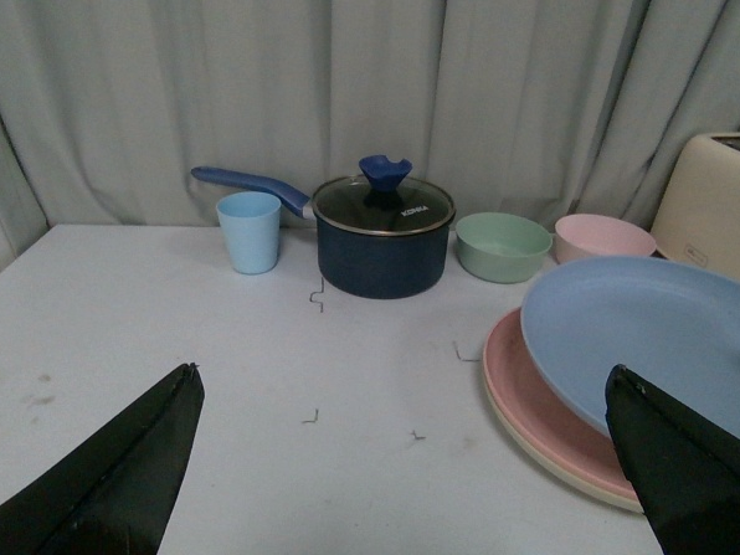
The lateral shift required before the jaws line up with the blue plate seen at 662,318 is 0.27 m right.
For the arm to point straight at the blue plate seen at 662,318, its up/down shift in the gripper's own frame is 0.19 m down.
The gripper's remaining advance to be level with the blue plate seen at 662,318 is 0.28 m.
